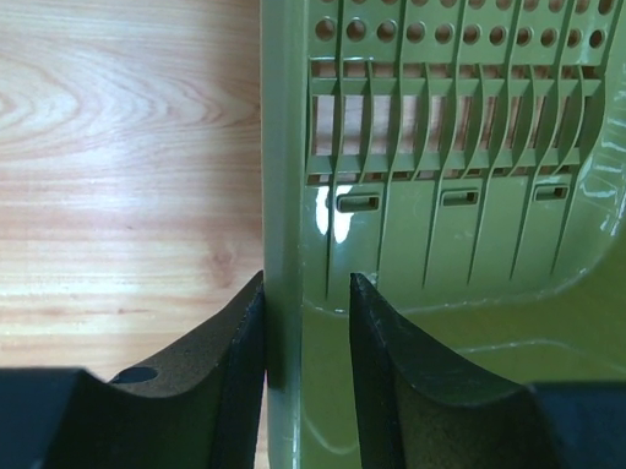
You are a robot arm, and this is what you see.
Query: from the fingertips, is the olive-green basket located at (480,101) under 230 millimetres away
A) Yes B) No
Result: A
